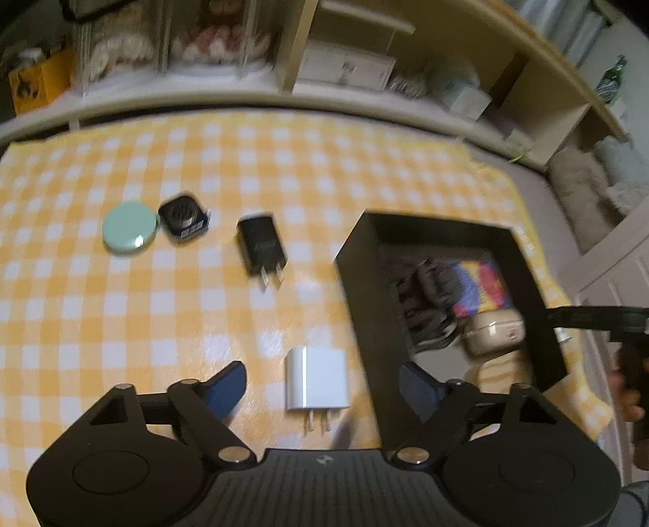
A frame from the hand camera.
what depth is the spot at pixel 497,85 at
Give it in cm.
61.6 centimeters.
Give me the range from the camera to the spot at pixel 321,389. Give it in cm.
The spot at pixel 321,389 sits about 19.1 centimeters away.
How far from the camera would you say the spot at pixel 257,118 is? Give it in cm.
It's 31.1 centimeters away.
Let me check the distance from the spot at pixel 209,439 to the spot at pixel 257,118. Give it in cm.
Estimated: 35.1 centimeters.
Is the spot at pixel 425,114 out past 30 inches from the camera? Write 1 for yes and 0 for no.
0
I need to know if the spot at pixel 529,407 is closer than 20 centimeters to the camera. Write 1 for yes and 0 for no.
1
